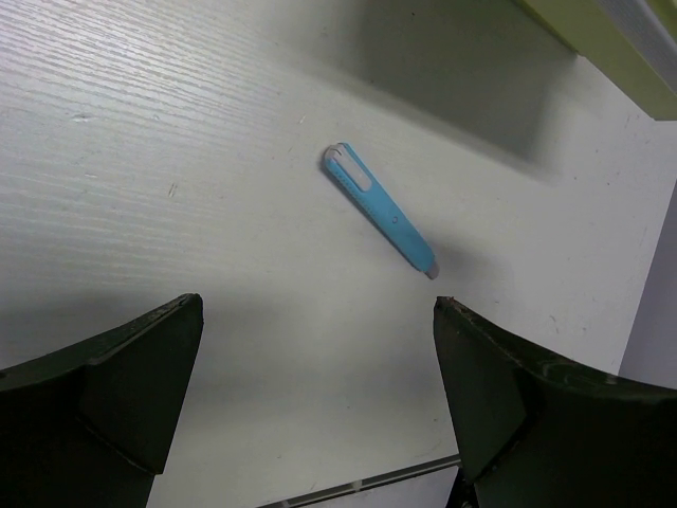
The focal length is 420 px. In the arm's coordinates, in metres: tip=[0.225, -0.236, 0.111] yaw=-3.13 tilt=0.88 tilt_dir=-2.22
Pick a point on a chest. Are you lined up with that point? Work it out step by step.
Chest: at (592, 42)
Spot straight below the gripper: (216, 255)
Gap right in the image ~ 0.154 m
Gap up in the image ~ 0.106 m
Image right, in the arm's axes = (cos(yaw), sin(yaw)) = (cos(-3.13), sin(-3.13)) = (-1.000, -0.012)
Image up, in the arm's axes = (-sin(yaw), cos(yaw)) = (0.012, -1.000)
Move = gap right * image right + gap up * image up = 0.154 * (-1.000, -0.012) + 0.106 * (0.012, -1.000) = (-0.153, -0.108) m
Goal = tip + move = (0.225, -0.236) + (-0.153, -0.108) = (0.072, -0.344) m
Distance to move = sqrt((-0.153)**2 + (-0.108)**2) = 0.187 m
Lined up (within 0.02 m)? 0.187 >= 0.02, so no
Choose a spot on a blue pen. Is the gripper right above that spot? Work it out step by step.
Blue pen: at (379, 211)
Spot straight below the gripper: (216, 255)
Gap right in the image ~ 0.105 m
Gap up in the image ~ 0.018 m
Image right, in the arm's axes = (cos(yaw), sin(yaw)) = (cos(-3.13), sin(-3.13)) = (-1.000, -0.012)
Image up, in the arm's axes = (-sin(yaw), cos(yaw)) = (0.012, -1.000)
Move = gap right * image right + gap up * image up = 0.105 * (-1.000, -0.012) + 0.018 * (0.012, -1.000) = (-0.105, -0.019) m
Goal = tip + move = (0.225, -0.236) + (-0.105, -0.019) = (0.120, -0.255) m
Distance to move = sqrt((-0.105)**2 + (-0.019)**2) = 0.107 m
Lined up (within 0.02 m)? 0.107 >= 0.02, so no
